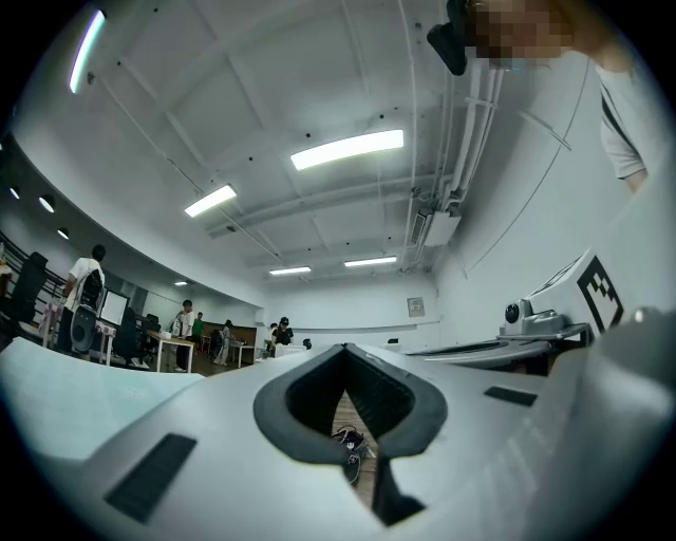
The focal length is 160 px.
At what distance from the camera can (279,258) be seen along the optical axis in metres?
4.47

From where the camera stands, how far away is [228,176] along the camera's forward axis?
2344 millimetres

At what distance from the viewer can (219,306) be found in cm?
532.8

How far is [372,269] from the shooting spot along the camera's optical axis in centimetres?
477.4

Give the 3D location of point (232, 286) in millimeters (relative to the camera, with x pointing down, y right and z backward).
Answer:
(583, -3167, -4139)

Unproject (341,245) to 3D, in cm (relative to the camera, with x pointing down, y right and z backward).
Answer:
(-56.6, 1.8, -417.2)

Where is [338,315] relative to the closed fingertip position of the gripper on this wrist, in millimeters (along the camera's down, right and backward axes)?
(1409, -83, -4581)

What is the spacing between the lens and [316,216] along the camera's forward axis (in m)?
3.24

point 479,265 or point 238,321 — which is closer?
point 479,265

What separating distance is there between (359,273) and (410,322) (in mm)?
2106

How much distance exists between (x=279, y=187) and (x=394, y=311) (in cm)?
421.3

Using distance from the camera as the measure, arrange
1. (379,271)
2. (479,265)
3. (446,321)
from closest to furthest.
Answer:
(479,265)
(446,321)
(379,271)

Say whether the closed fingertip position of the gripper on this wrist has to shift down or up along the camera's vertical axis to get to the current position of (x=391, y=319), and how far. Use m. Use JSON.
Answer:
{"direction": "down", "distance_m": 1.452}

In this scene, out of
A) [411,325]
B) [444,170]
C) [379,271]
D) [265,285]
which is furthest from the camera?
[265,285]

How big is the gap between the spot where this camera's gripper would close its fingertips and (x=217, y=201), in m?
2.71

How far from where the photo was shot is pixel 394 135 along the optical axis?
4.105ft

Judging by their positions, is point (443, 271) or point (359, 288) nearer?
point (443, 271)

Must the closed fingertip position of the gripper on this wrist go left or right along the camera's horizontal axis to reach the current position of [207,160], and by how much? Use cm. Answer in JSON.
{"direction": "left", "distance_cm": 232.9}

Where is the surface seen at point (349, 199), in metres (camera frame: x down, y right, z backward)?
(-1.221, 0.145, -2.733)

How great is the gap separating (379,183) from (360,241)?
1810 mm

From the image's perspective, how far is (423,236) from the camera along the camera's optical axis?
2.89 meters

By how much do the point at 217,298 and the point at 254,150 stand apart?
5947 mm

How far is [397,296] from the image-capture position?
14.868 feet

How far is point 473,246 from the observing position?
232.0 cm

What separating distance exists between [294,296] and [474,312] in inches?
195.27

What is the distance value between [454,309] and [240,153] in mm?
5177
